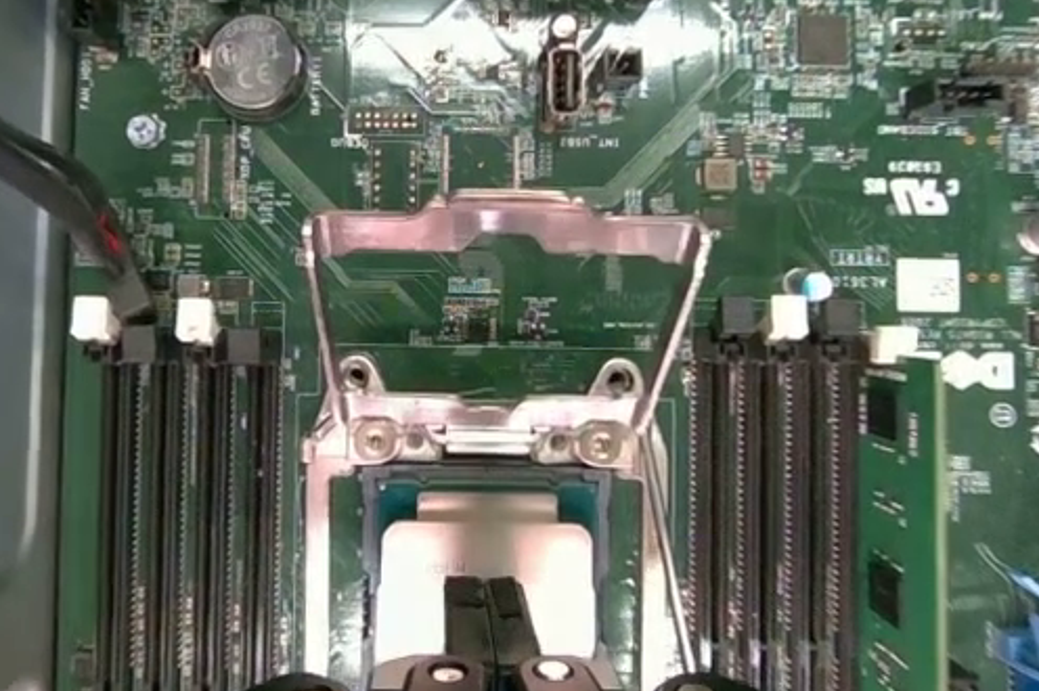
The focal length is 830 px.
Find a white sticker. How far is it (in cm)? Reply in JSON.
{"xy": [924, 281], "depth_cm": 17.6}
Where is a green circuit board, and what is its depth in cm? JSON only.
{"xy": [870, 124], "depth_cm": 17.8}
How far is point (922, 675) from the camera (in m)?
0.146
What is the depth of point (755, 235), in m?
0.177
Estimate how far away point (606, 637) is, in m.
0.171
